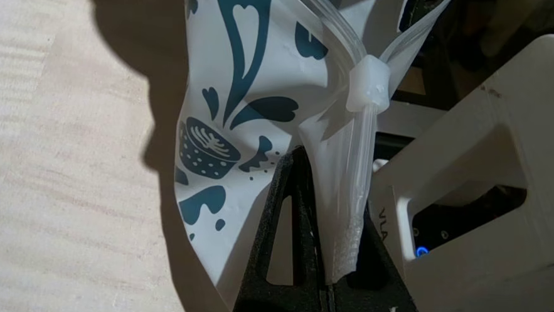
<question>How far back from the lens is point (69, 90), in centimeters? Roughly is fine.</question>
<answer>Looks like 22 centimeters.</answer>
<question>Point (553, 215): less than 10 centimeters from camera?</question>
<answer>no</answer>
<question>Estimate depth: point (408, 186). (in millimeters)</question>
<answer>The depth is 388 millimeters.</answer>
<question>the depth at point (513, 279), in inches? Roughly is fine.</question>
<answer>Point (513, 279) sits about 10 inches away.</answer>
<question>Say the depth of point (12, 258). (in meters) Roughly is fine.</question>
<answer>Somewhere near 0.17 meters.</answer>
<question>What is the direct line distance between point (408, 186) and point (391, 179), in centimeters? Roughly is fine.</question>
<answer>About 3 centimeters, straight-line.</answer>
